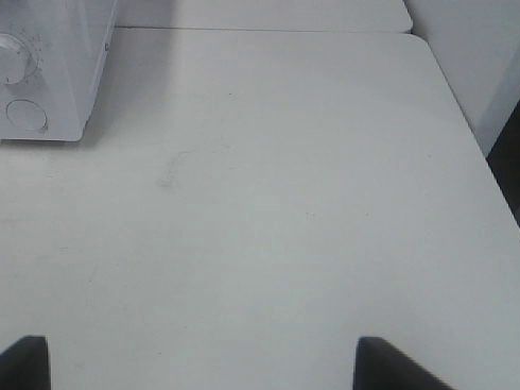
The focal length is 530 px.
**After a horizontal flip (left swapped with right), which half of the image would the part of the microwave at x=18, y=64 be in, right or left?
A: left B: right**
B

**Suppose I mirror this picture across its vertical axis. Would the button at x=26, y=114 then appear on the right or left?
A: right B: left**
A

